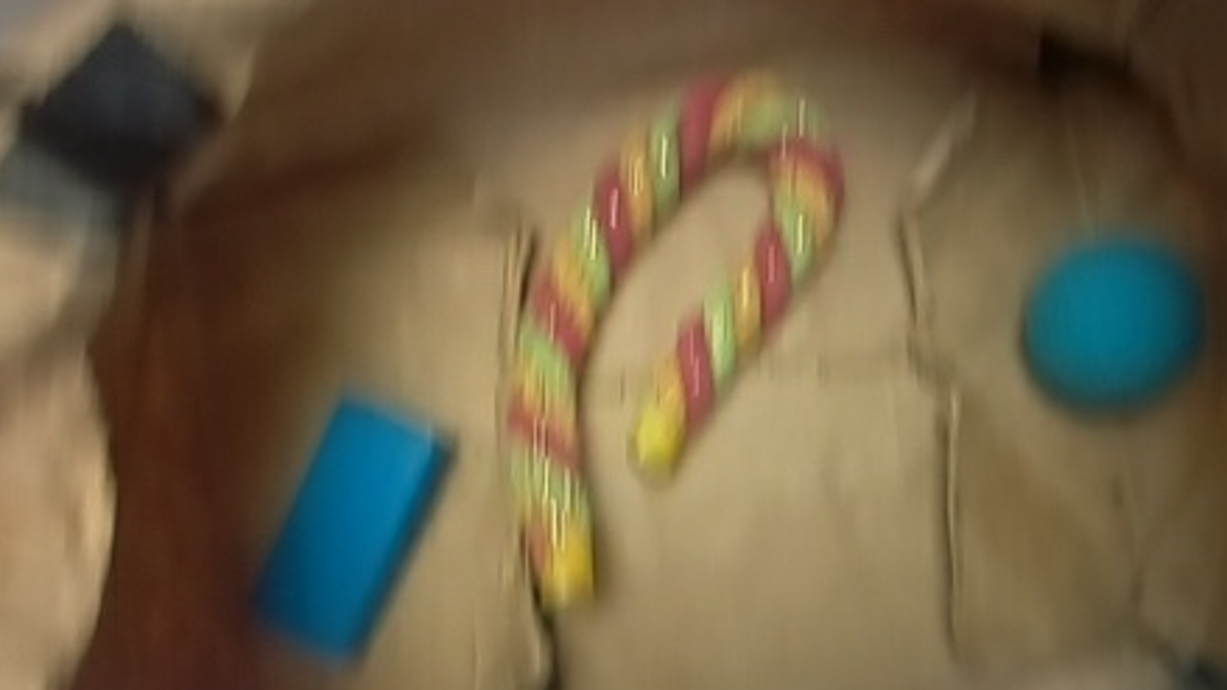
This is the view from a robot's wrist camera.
The blue ball: how wide? Tell me briefly. About 4.1 centimeters.
Say the depth of the blue ball. Tell me briefly. It's 21.4 centimeters away.
